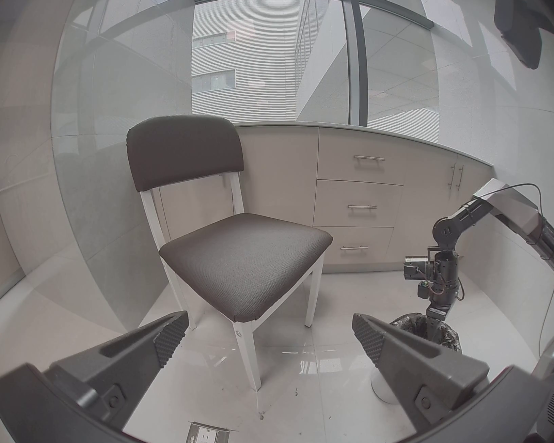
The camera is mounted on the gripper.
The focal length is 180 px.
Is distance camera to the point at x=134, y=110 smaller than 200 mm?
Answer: no
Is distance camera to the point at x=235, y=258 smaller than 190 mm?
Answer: no
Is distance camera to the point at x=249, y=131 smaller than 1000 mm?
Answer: yes
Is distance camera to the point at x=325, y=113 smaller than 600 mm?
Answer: no
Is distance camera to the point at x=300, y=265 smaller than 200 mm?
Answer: no
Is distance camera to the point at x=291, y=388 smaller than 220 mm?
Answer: no
